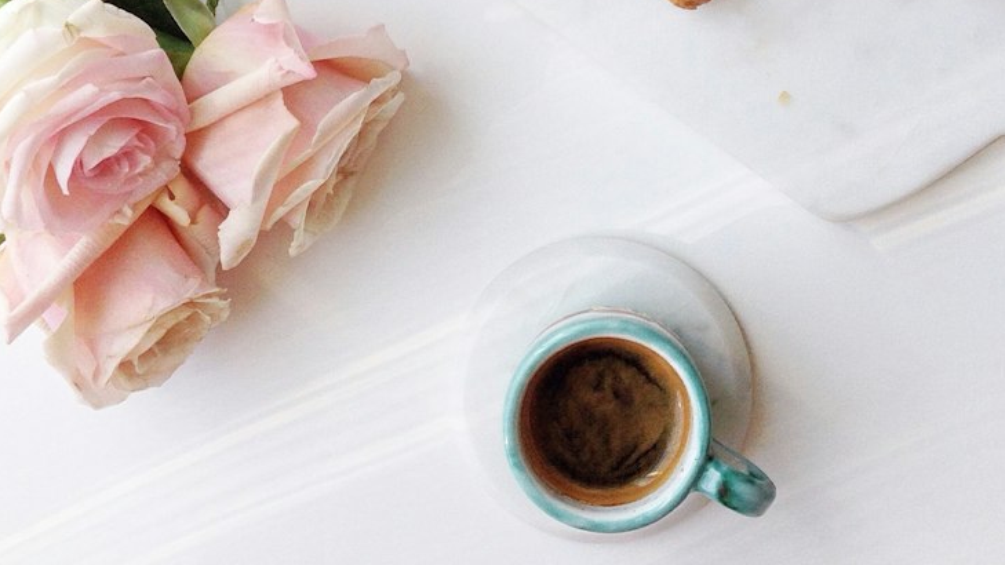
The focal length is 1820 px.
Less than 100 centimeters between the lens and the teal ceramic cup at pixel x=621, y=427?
Yes.

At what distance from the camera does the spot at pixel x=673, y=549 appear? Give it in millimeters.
567 millimeters.

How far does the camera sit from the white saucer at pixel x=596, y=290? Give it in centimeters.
55.7 centimeters.

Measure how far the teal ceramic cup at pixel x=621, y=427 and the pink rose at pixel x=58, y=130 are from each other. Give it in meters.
0.184 meters.

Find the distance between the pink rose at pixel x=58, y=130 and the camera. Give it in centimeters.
48.8 centimeters.

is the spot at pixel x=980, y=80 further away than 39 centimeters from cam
Yes.

